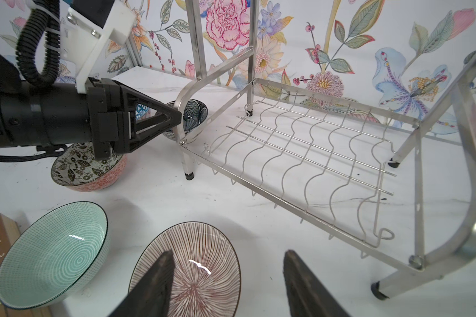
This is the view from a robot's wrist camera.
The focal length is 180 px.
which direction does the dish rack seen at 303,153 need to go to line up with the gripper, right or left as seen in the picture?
left
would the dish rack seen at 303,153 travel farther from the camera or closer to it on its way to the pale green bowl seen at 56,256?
closer
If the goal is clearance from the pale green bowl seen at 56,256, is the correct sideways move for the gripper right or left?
right
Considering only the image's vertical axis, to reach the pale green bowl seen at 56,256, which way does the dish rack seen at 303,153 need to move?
down
